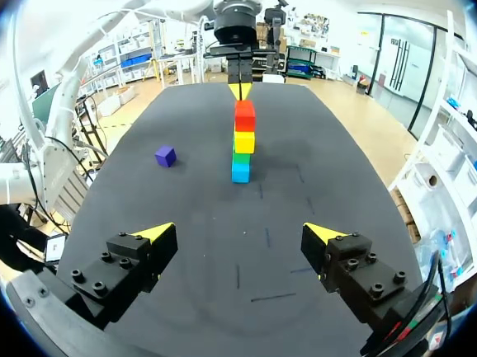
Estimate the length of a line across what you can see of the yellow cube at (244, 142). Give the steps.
Actual span ≈ 3.4 cm
Endpoints: (244, 132), (244, 153)
Span in pixels = 153 − 132 = 21 px
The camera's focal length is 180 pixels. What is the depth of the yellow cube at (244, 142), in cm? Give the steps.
Distance from the camera = focal length × actual span / span in pixels = 180 × 3.4 / 21 = 29.1 cm
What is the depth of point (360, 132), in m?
2.014
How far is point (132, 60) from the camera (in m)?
3.249
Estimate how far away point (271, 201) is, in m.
0.286
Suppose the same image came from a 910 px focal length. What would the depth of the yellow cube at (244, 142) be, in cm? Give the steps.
Distance from the camera = focal length × actual span / span in pixels = 910 × 3.4 / 21 = 147.3 cm
